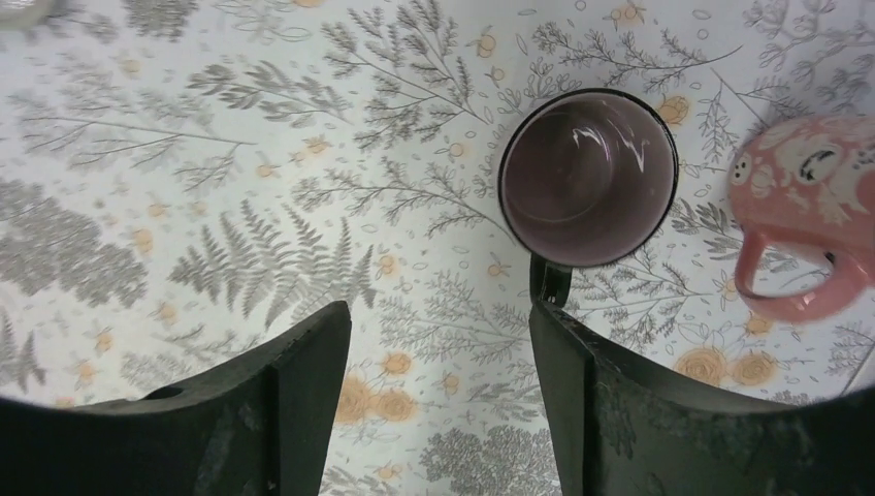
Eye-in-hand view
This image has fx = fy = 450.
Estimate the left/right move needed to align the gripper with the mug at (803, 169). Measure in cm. Probably 19.3 cm right.
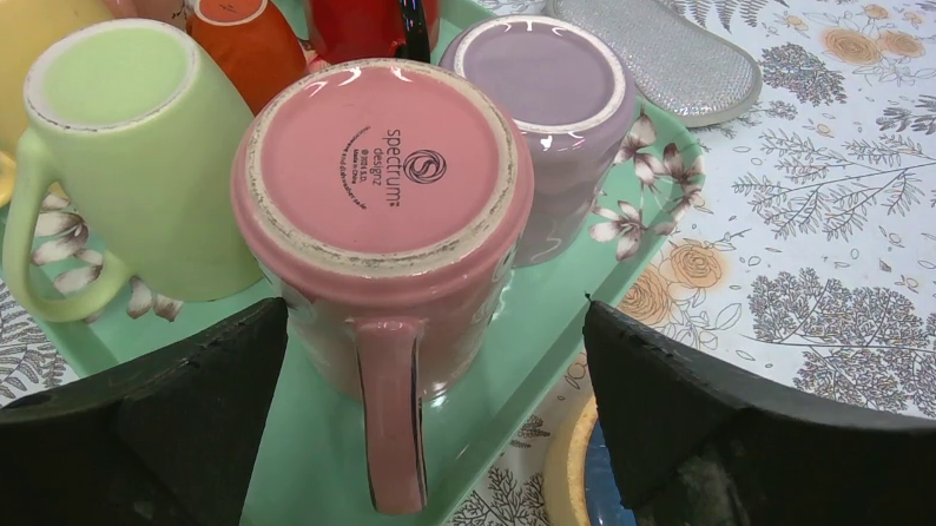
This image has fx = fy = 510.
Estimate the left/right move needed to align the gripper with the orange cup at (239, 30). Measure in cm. Probably 10.1 cm left.
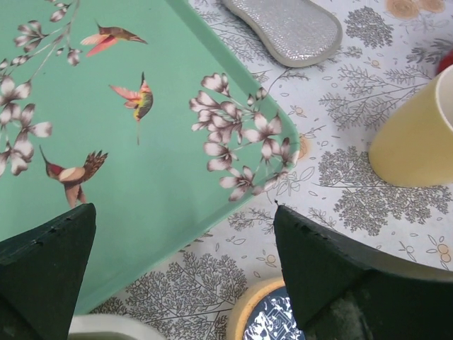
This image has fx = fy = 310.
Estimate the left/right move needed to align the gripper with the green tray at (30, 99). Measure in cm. Probably 16.1 cm left.
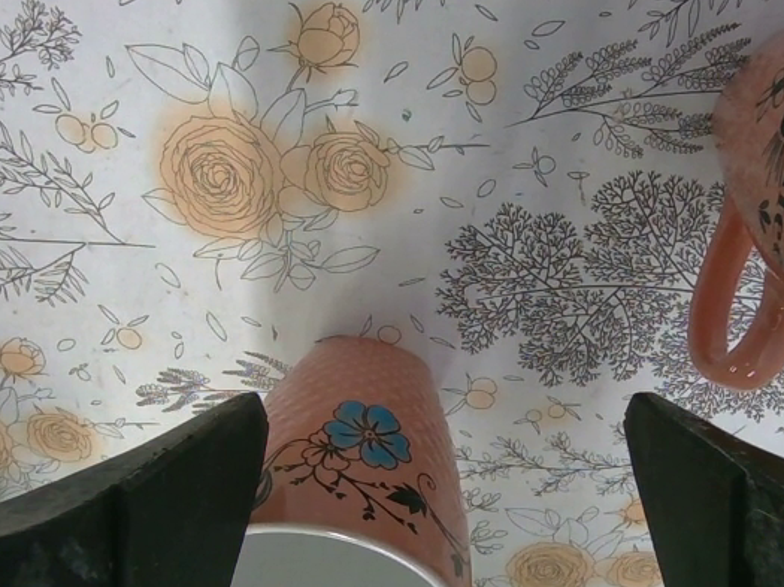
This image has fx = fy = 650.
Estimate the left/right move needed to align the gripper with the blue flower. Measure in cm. Probably 2.1 cm left.
